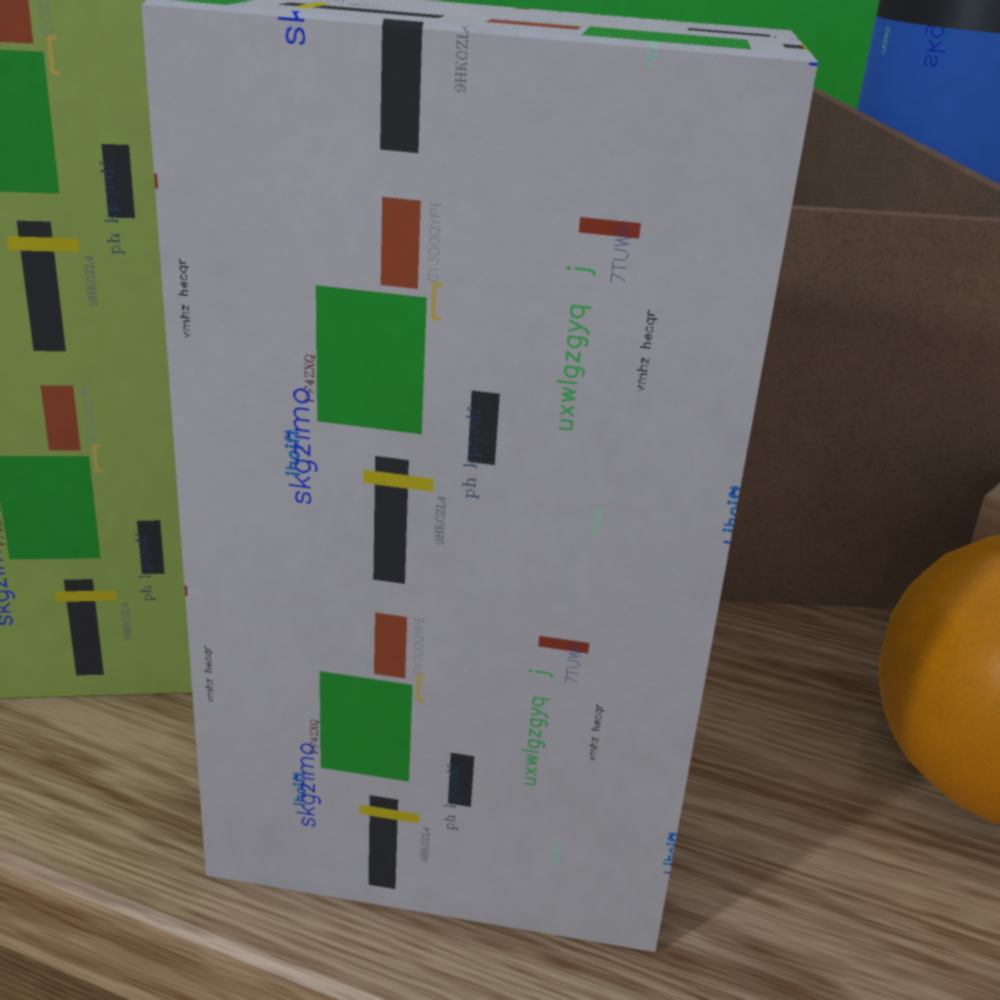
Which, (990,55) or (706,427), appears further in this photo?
(990,55)

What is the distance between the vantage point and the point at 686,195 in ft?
0.525

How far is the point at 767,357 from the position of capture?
0.312 m

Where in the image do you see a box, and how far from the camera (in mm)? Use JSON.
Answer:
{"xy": [461, 431], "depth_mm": 182}

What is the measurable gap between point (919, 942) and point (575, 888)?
2.94 inches

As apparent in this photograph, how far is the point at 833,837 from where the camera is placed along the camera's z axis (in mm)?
260

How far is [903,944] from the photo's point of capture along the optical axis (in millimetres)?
234

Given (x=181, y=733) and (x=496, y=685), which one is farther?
(x=181, y=733)

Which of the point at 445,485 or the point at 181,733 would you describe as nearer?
the point at 445,485

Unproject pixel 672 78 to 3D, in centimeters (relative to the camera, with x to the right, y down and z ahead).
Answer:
(2.3, -5.7, 15.4)

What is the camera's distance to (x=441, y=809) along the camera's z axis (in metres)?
0.219

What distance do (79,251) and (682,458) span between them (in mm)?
137

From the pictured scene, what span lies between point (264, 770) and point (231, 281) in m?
0.098

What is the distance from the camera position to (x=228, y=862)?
234 mm

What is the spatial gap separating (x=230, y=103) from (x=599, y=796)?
0.443 feet

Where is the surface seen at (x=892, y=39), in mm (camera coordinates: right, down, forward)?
(155, -182, 448)

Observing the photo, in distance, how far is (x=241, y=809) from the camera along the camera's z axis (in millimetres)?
227

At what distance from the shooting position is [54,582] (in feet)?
0.889
